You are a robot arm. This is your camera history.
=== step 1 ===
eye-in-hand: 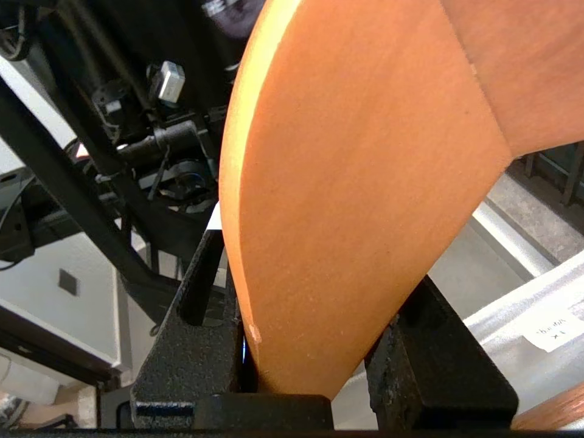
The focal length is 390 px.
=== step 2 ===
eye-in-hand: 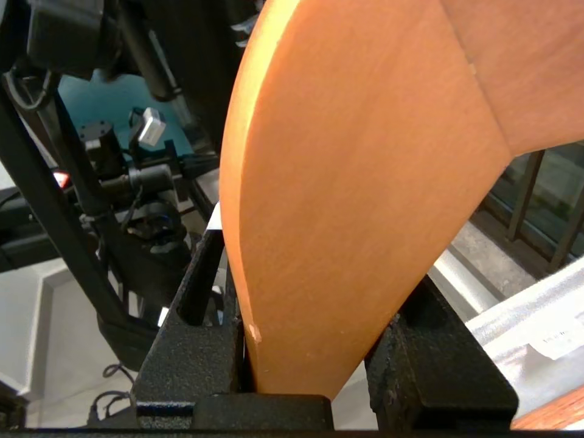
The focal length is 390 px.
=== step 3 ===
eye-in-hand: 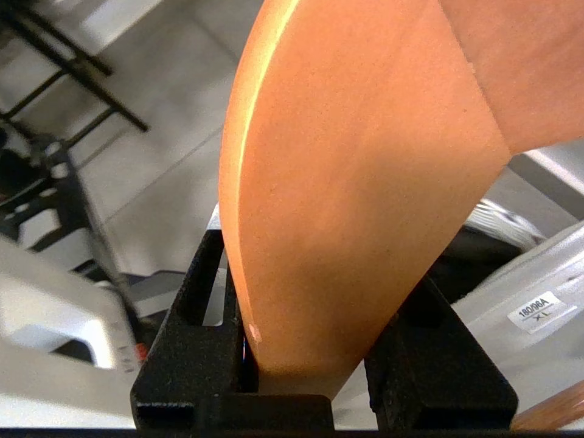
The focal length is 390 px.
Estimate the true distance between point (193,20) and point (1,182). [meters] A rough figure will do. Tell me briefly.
My estimate is 1.07 meters.
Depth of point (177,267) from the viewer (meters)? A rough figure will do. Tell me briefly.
The camera is 1.01 meters from point (177,267).
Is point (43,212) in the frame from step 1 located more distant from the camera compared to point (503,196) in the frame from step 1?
no
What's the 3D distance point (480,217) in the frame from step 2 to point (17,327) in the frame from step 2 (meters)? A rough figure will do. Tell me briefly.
Straight line: 1.83 meters.
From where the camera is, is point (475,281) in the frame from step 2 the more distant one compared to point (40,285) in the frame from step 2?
no
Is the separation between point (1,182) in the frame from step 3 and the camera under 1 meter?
yes
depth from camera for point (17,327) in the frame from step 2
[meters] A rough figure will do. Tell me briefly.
It's roughly 1.62 meters from the lens.
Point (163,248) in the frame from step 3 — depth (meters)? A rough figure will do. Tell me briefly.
Around 1.05 meters.
